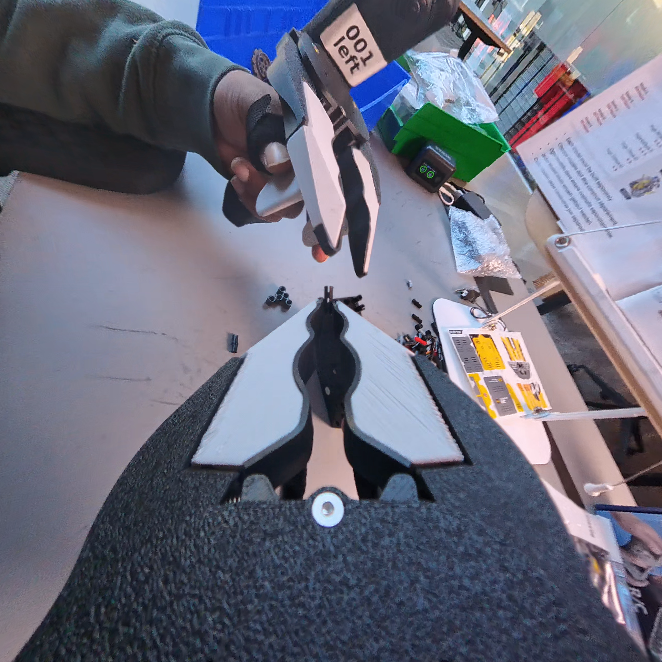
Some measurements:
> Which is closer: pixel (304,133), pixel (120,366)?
Pixel (304,133)
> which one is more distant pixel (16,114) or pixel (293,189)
Pixel (16,114)
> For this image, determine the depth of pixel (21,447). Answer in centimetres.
Roughly 15.9cm
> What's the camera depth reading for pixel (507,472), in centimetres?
Roughly 6.2cm
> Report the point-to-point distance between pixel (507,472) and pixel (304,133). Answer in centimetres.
Roughly 15.9cm
